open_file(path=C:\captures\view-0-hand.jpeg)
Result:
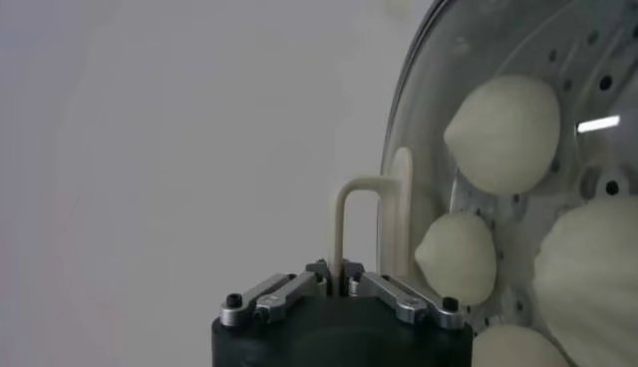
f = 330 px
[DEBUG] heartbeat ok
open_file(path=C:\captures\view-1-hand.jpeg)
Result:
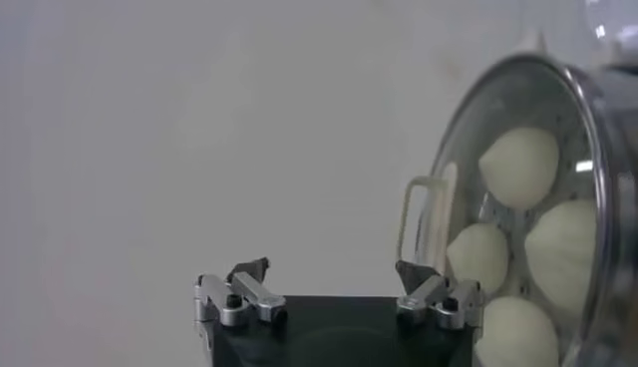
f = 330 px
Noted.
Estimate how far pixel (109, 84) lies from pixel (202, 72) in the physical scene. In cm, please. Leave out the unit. 18.3
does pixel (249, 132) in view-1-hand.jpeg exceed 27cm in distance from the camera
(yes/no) Yes
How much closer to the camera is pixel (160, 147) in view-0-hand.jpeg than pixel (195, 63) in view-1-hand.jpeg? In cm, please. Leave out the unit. 16.6
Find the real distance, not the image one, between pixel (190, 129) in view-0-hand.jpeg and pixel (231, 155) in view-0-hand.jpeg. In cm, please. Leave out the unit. 7.2
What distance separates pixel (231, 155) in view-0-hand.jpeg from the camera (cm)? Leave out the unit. 51.1
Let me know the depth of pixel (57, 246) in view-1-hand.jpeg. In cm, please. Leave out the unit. 61.6
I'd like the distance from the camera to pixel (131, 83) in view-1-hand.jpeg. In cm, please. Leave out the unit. 64.8
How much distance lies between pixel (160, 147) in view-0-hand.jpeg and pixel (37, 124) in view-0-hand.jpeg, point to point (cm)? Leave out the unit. 17.6
